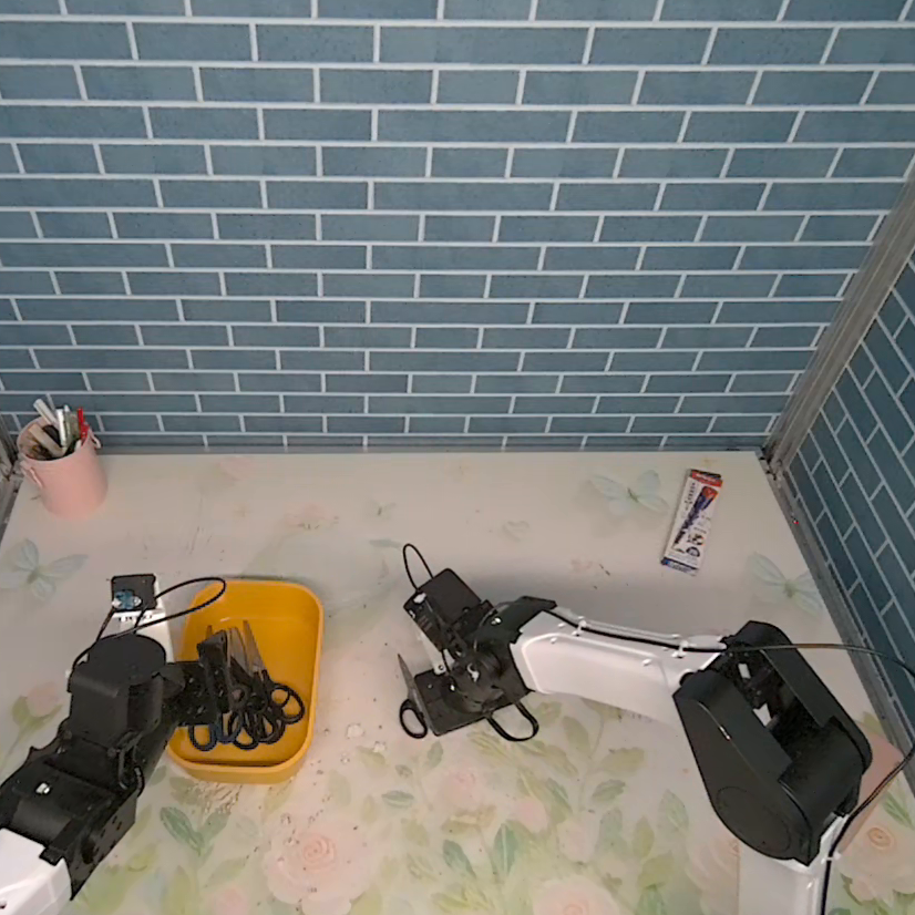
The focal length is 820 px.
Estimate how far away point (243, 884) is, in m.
0.844
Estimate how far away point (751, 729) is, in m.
0.517
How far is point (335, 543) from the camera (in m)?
1.131
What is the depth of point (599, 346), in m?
1.124
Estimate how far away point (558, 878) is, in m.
0.845
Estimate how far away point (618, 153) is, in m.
0.919
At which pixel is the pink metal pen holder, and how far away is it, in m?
(78, 484), 1.102 m
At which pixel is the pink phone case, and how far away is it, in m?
(884, 753), 0.918 m
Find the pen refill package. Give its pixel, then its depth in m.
(685, 548), 1.105 m
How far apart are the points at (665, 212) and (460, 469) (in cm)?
44.0
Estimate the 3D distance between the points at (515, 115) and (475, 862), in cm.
80.3
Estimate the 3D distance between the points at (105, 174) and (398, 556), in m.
0.588
